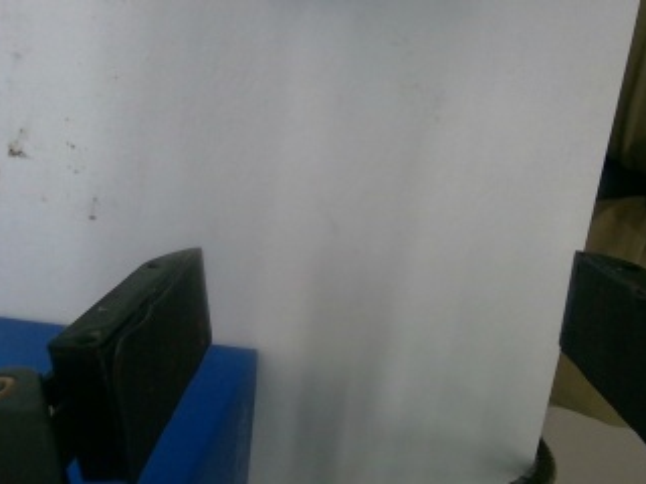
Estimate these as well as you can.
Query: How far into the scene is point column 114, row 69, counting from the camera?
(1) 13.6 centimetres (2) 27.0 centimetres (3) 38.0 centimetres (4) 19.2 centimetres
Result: 4
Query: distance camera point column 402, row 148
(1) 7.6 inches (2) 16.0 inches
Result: 1
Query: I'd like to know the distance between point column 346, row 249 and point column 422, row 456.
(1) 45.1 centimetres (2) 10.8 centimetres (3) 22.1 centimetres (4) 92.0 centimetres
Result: 2
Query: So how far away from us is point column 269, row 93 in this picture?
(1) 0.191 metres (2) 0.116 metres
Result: 1
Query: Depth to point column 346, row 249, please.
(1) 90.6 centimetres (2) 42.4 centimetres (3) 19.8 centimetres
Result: 3
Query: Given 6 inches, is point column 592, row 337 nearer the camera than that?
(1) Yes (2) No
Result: 1
